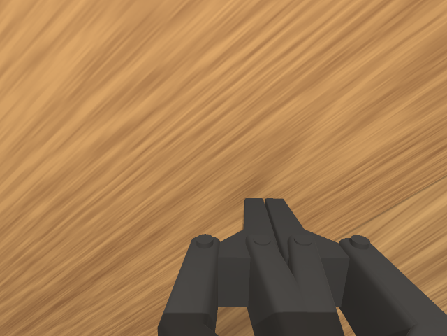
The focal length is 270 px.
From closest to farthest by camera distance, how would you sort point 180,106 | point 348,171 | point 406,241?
point 180,106, point 348,171, point 406,241

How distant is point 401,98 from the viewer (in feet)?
0.30

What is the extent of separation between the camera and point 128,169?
92 mm

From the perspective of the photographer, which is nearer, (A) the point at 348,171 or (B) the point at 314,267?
(B) the point at 314,267

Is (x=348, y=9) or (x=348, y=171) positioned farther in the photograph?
(x=348, y=171)

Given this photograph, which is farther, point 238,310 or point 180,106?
point 238,310

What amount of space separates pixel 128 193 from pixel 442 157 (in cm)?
12.3

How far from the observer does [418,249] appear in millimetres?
146

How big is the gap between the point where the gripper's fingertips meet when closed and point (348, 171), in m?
0.04

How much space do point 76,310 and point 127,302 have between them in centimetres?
2.4

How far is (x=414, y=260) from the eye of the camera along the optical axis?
15.2 cm

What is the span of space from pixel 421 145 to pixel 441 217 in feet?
0.18

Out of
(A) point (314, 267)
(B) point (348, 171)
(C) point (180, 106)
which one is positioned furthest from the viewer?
(B) point (348, 171)

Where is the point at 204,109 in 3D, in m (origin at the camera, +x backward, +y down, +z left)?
(-0.084, -0.018, 0.006)

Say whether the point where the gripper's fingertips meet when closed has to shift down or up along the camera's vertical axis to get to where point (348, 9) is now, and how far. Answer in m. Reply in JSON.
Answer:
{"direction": "up", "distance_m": 0.062}

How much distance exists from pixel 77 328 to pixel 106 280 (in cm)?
4.3

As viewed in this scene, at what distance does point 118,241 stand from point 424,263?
16.5 cm

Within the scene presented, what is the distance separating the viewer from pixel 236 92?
0.271 feet

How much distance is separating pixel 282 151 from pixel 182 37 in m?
0.05

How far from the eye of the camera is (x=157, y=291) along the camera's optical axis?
0.13 m

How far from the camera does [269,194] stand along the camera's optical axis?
107 millimetres

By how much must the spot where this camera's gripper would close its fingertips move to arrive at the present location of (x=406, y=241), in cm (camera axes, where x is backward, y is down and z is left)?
(-3.5, 1.9, -7.9)

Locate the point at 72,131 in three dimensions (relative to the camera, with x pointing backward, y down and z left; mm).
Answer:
(-82, -11, 46)

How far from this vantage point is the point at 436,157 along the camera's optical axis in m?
0.11

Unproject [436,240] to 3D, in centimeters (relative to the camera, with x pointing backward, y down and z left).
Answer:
(-14.4, 3.8, -11.3)

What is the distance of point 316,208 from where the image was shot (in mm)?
115

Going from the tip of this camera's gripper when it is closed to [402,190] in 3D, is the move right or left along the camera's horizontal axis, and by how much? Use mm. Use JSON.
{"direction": "right", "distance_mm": 61}
